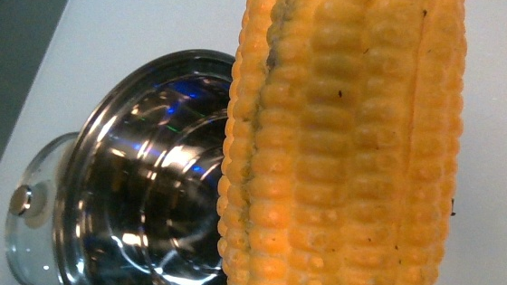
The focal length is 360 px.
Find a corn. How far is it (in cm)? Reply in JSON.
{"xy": [344, 185], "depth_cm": 6.2}
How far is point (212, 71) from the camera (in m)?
0.296
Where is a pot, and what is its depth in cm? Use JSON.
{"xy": [100, 166], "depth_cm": 35.8}
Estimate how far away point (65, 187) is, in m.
0.343
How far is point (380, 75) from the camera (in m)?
0.062
